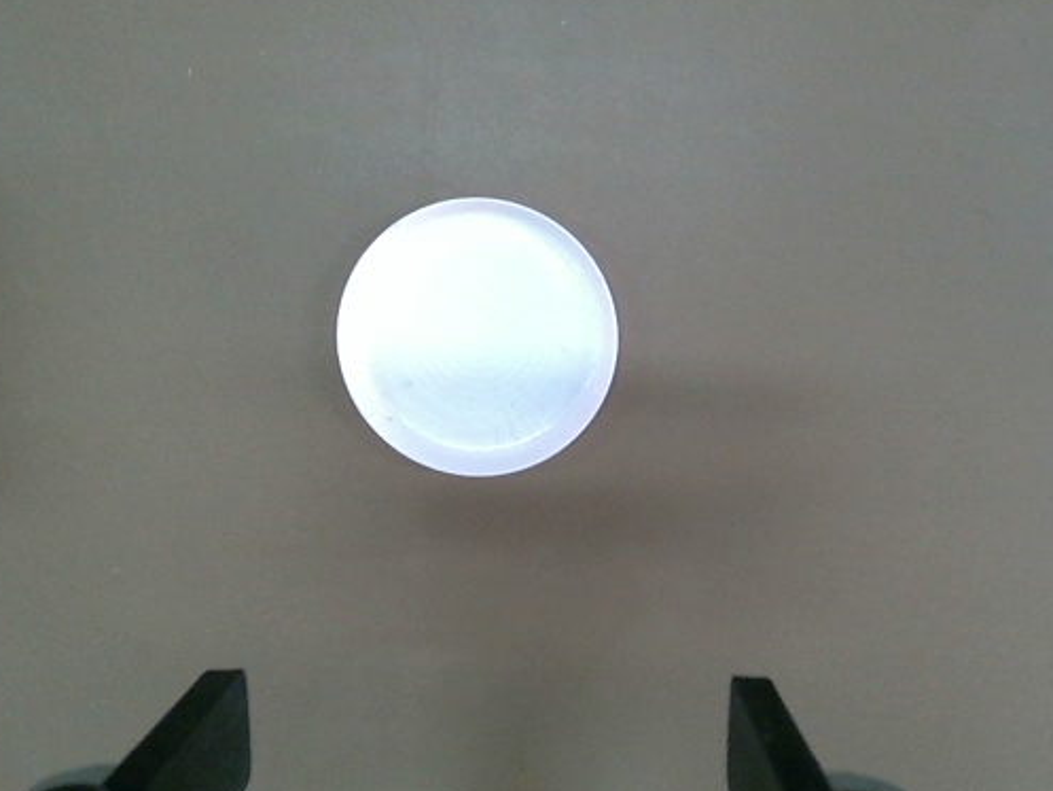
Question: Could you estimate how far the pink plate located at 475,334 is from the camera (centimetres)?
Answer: 55.0 centimetres

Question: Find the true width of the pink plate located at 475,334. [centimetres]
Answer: 18.6 centimetres

